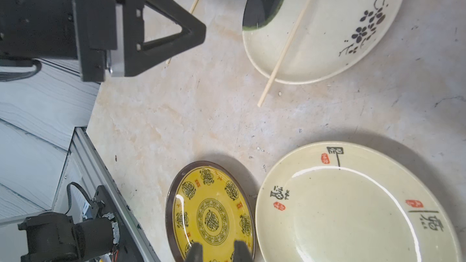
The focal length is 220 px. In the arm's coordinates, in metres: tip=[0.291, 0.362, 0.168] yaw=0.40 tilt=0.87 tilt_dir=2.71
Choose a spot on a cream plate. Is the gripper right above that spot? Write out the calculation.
Cream plate: at (357, 240)
Where the gripper would land: (220, 246)
Error right in the image ≈ 0.032 m
Error up in the image ≈ -0.031 m, ignoring height (the point only appears above the landing spot because of the viewpoint)
Image right, in the arm's axes = (cos(yaw), sin(yaw)) = (cos(0.40), sin(0.40)) = (0.921, 0.389)
Image up, in the arm's axes = (-sin(yaw), cos(yaw)) = (-0.389, 0.921)
Move = error right · image right + error up · image up = 0.032 · (0.921, 0.389) + (-0.031) · (-0.389, 0.921) = (0.042, -0.016) m
Goal = tip + move = (0.291, 0.362) + (0.042, -0.016) = (0.333, 0.346) m
Distance to move = √(0.042² + (-0.016)²) = 0.045 m
Lined up (within 0.02 m)? 0.045 ≥ 0.02, so no
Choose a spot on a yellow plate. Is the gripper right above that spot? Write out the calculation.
Yellow plate: at (208, 217)
Where the gripper would land: (220, 246)
Error right in the image ≈ -0.138 m
Error up in the image ≈ -0.042 m, ignoring height (the point only appears above the landing spot because of the viewpoint)
Image right, in the arm's axes = (cos(yaw), sin(yaw)) = (cos(0.40), sin(0.40)) = (0.921, 0.389)
Image up, in the arm's axes = (-sin(yaw), cos(yaw)) = (-0.389, 0.921)
Move = error right · image right + error up · image up = -0.138 · (0.921, 0.389) + (-0.042) · (-0.389, 0.921) = (-0.111, -0.092) m
Goal = tip + move = (0.291, 0.362) + (-0.111, -0.092) = (0.180, 0.270) m
Distance to move = √((-0.111)² + (-0.092)²) = 0.144 m
Lined up (within 0.02 m)? 0.144 ≥ 0.02, so no
